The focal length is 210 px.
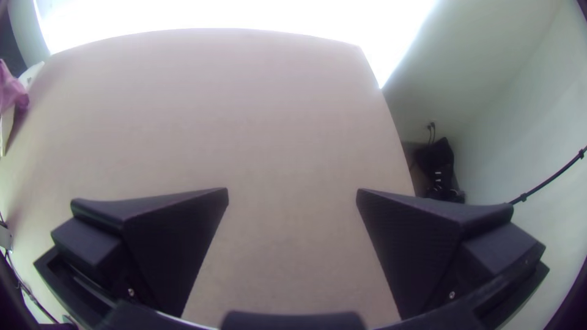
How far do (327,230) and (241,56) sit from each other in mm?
375

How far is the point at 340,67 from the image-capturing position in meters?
0.46

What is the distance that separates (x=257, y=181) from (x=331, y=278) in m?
0.17

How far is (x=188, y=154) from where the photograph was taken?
28.2cm

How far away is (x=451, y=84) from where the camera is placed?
0.88 meters

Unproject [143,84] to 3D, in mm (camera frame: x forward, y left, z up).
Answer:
(334, 304, 112)

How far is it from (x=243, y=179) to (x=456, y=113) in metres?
1.43

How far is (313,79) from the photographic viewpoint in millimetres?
416

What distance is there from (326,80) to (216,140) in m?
0.25

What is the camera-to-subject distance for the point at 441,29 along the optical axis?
62.8 cm

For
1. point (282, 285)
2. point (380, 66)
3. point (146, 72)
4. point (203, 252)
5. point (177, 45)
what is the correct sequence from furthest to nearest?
point (380, 66) > point (177, 45) > point (146, 72) > point (282, 285) > point (203, 252)

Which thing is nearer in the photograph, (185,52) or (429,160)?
(185,52)

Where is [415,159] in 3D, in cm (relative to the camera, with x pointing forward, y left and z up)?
(141.4, -92.7, -15.0)

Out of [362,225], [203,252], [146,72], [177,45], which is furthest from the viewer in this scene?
[177,45]

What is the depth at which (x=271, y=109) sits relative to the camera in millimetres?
354

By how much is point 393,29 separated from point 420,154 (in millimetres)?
1073

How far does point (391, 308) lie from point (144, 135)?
46.4 centimetres

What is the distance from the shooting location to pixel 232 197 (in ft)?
0.86

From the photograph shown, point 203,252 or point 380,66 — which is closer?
point 203,252

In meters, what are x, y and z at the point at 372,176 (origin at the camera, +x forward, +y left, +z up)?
(0.320, -0.126, -0.058)

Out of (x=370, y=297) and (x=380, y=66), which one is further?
(x=380, y=66)

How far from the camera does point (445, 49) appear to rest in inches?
27.96

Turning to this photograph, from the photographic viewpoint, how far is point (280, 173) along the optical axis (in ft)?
0.97
